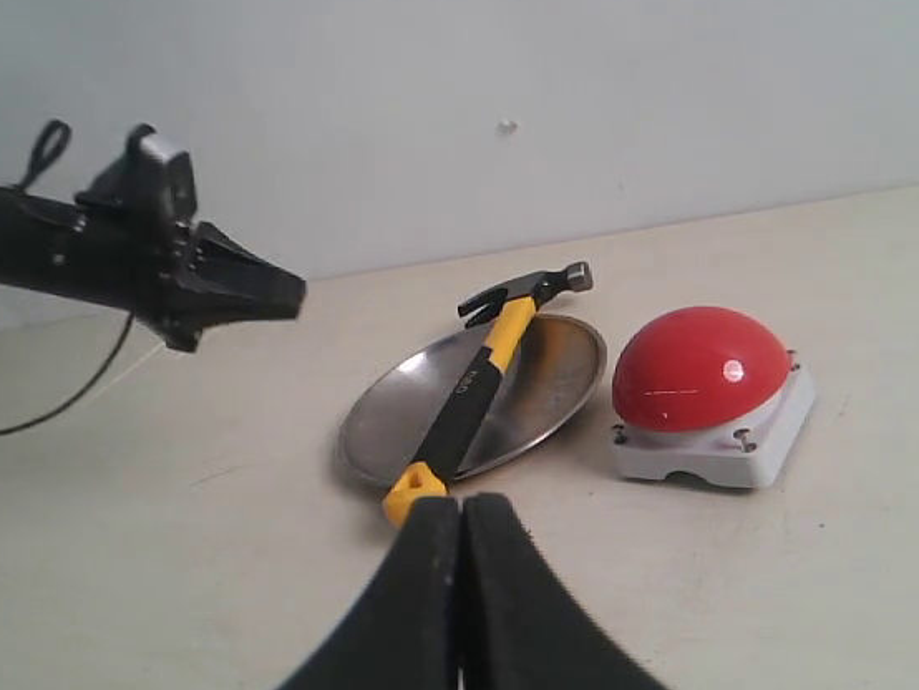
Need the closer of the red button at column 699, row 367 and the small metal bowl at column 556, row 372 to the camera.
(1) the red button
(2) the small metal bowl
(1)
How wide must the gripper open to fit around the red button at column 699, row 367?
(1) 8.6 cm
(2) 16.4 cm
(1)
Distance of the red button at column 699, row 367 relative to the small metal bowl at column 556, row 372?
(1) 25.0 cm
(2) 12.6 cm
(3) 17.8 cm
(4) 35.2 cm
(3)
